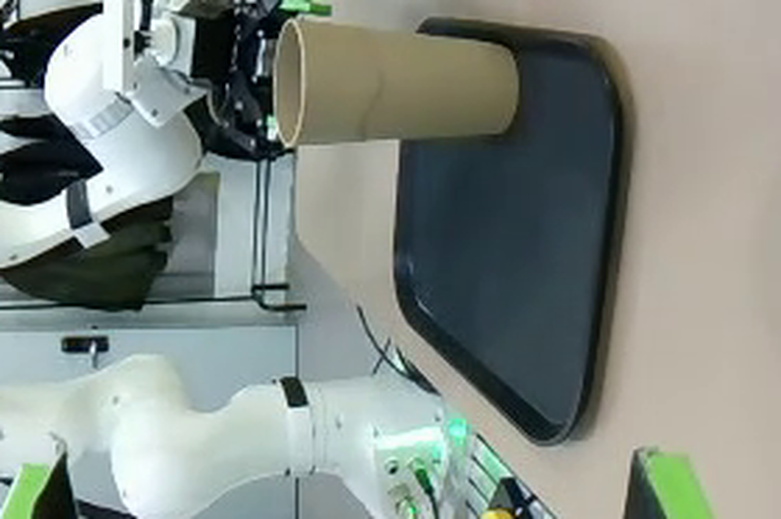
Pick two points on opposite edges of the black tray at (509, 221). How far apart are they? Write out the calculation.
True size ≈ 26.6 cm
Edge pixels: (485, 396), (531, 30)
Size in the image = sqrt((531 - 485)^2 + (396 - 30)^2) = 369 px
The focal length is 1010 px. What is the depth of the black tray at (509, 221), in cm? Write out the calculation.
Depth = focal length * true size / size in the image = 1010 * 26.6 / 369 = 72.8 cm
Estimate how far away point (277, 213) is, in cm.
482.1
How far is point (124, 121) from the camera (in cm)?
90.0
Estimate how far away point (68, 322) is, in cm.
443.9
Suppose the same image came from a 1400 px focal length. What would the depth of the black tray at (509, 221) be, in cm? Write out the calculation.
Depth = focal length * true size / size in the image = 1400 * 26.6 / 369 = 100.9 cm
